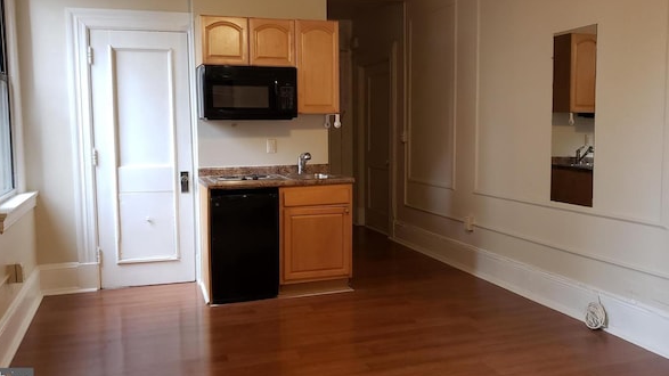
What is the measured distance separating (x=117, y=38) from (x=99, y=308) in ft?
6.63

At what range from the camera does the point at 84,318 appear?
384cm

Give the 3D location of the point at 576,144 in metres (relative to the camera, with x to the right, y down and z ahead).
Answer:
(1.60, -0.29, 3.84)

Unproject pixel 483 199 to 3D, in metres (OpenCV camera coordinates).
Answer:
(1.25, 0.10, 4.86)

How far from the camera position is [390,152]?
21.5ft

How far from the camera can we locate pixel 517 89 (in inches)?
173

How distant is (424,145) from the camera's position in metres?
5.77

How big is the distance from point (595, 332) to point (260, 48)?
296 cm

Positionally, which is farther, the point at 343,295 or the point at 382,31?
the point at 382,31

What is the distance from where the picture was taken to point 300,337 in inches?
136

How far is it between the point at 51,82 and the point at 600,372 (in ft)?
13.5

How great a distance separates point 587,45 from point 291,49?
2052mm

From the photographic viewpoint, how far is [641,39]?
3304 millimetres

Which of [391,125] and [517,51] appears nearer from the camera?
[517,51]

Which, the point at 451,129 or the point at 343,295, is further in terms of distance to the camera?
the point at 451,129

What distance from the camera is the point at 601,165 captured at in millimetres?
3613

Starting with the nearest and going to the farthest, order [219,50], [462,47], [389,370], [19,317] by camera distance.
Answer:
[389,370] < [19,317] < [219,50] < [462,47]

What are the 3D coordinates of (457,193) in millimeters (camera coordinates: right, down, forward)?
(1109, 46, 5229)

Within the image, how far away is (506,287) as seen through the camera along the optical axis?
4511 millimetres

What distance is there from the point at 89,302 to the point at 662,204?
380cm

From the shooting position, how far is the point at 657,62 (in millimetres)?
3206

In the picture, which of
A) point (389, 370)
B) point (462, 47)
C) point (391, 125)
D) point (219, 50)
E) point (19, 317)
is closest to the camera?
point (389, 370)

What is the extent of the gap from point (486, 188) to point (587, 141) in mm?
1197
